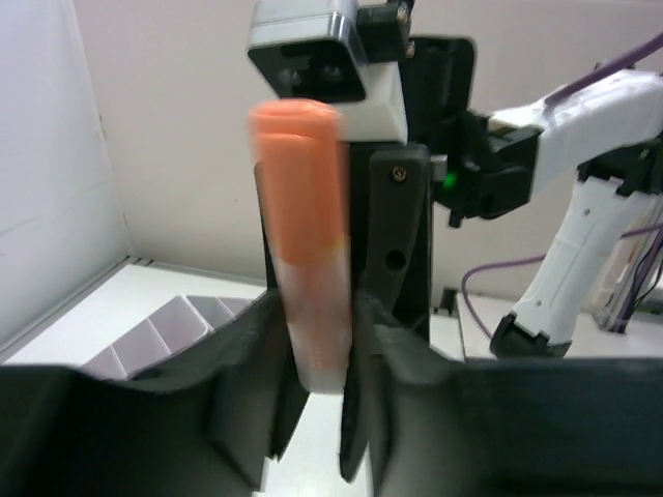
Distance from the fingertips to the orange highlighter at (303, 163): 0.06 m.
